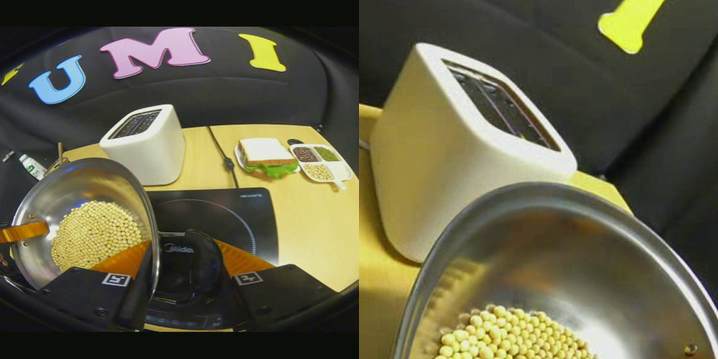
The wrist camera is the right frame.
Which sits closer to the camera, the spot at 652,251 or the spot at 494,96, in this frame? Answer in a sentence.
That would be the spot at 652,251.
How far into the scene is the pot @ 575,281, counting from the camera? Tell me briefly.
Roughly 25.9 cm from the viewpoint.
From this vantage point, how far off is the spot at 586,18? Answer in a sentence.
The camera is 76.2 cm from the spot at 586,18.
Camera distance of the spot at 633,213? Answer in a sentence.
It's roughly 117.2 cm from the lens.
